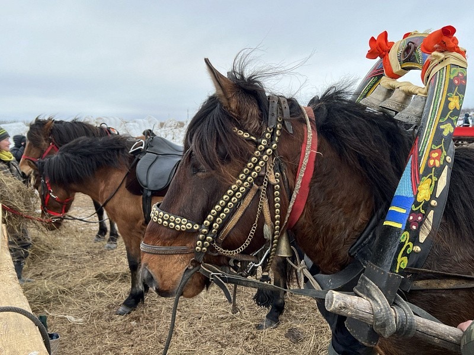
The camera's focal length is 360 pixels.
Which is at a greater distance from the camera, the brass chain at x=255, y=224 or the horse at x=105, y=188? the horse
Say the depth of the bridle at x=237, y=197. 85.7 cm
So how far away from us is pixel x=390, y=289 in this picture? 82.4 cm
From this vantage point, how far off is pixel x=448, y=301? 89.7 cm
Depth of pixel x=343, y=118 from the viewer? 95.5 cm
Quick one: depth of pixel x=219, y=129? 87.9 cm
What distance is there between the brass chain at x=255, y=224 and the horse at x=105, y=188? 173.5 cm
